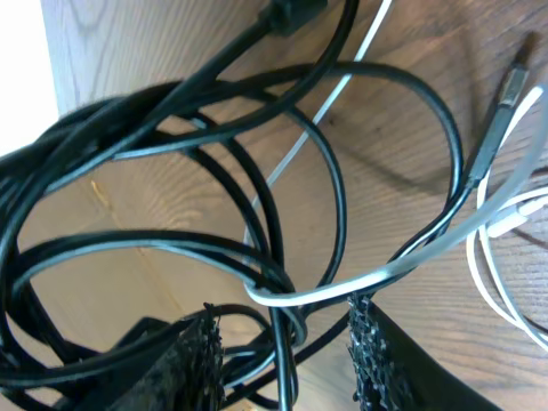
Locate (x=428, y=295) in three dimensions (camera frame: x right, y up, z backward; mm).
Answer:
(93, -54, -223)

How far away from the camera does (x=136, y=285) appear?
86.1cm

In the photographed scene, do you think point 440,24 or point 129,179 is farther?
point 129,179

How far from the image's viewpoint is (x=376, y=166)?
0.201 metres

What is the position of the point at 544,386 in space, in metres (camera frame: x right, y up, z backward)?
(0.143, -0.096, -0.195)

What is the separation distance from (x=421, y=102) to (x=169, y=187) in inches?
14.72

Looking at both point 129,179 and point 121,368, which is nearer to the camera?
point 121,368

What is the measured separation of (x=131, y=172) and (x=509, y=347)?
0.526m

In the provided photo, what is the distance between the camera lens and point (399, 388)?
60mm

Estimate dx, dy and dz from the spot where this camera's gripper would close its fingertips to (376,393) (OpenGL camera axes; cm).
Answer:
(1.7, 0.4, 3.5)

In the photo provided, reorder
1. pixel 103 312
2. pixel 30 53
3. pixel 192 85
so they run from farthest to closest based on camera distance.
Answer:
pixel 103 312 → pixel 30 53 → pixel 192 85

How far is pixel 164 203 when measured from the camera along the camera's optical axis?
0.530 m

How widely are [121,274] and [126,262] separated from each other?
1.18 inches

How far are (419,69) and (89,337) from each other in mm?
859

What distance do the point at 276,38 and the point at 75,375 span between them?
0.184 m

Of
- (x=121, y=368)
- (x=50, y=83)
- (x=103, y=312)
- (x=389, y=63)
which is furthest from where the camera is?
(x=103, y=312)

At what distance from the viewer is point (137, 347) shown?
0.135m

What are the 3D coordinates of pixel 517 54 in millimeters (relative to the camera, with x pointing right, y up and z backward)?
(84, 52, -126)

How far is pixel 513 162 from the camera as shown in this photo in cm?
14.7

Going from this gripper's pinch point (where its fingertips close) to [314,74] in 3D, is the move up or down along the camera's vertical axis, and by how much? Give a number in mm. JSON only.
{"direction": "up", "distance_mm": 77}

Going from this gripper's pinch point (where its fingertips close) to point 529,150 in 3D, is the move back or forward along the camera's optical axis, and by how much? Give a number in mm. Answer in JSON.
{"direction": "forward", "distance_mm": 39}

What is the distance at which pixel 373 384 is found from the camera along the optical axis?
2.45 inches

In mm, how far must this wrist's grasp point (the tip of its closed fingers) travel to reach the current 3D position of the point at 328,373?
354

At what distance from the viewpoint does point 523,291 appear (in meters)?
0.174

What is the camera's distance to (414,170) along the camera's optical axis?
0.183 m

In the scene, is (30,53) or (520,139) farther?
(30,53)

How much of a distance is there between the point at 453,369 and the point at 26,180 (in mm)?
262
